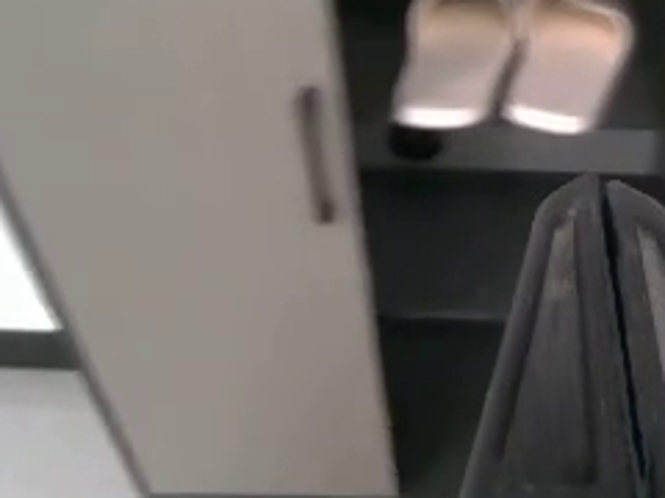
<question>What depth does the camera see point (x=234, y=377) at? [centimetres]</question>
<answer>about 60 centimetres</answer>
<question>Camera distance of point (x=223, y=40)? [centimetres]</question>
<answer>about 43 centimetres</answer>
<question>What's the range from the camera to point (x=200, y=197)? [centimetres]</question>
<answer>about 49 centimetres</answer>
